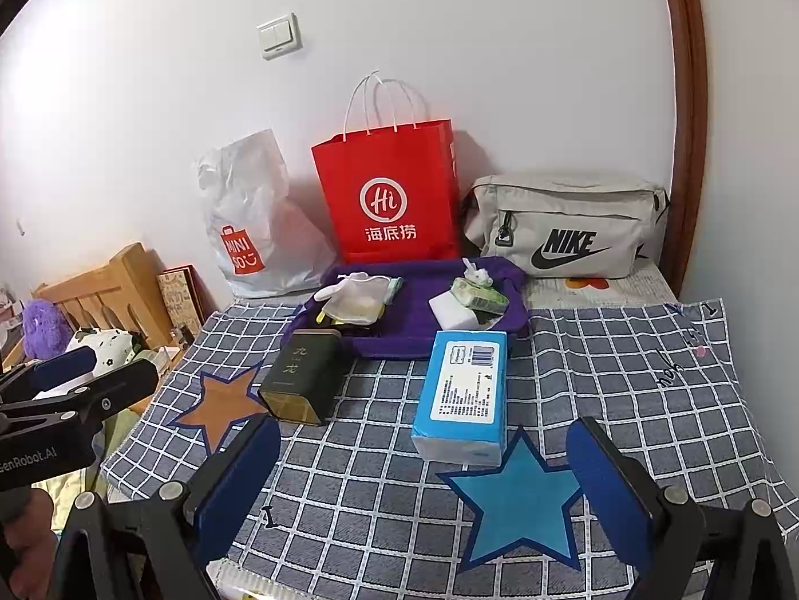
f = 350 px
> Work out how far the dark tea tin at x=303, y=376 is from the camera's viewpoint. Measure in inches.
~16.1 inches
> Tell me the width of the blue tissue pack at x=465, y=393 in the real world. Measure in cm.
~9.2 centimetres
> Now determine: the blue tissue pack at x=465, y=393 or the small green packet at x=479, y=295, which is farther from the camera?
the small green packet
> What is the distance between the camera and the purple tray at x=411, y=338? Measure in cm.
~47.6 centimetres
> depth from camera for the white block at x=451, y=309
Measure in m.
~0.513 metres
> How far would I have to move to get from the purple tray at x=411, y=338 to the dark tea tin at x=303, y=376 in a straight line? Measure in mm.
~152 millimetres
